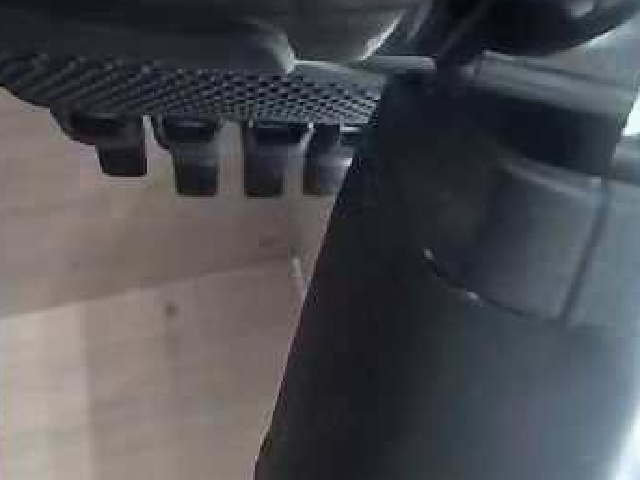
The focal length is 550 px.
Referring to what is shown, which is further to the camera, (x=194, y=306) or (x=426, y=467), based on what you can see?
(x=194, y=306)

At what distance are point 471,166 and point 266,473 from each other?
0.044 metres

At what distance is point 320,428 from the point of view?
58 millimetres

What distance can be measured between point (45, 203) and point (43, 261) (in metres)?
0.104

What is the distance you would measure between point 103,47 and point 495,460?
0.055 metres

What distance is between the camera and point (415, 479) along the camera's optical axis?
0.053 meters

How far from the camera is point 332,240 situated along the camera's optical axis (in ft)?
0.202

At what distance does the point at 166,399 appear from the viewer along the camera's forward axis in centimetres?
56.3

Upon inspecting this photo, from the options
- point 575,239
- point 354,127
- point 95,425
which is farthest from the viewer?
point 95,425

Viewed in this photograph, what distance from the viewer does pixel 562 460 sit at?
50mm

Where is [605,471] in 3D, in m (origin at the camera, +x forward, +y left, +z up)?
(0.052, -0.026, -0.021)

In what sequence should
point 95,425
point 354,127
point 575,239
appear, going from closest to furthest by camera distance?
point 575,239
point 354,127
point 95,425

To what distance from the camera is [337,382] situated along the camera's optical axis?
0.185ft

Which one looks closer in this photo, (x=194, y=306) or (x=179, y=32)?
(x=179, y=32)

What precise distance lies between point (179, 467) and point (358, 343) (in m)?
0.553

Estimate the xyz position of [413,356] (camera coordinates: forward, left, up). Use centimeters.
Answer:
(5.1, -0.8, -1.1)

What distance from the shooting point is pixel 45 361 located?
22.31 inches

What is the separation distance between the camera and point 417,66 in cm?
6.3

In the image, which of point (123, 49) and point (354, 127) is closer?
point (123, 49)

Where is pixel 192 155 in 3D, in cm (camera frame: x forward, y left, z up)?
(15.4, 3.6, 2.3)

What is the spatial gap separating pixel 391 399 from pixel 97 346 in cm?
58.9

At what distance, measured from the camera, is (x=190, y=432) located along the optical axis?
55.3 centimetres

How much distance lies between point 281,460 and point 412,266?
2.9 centimetres
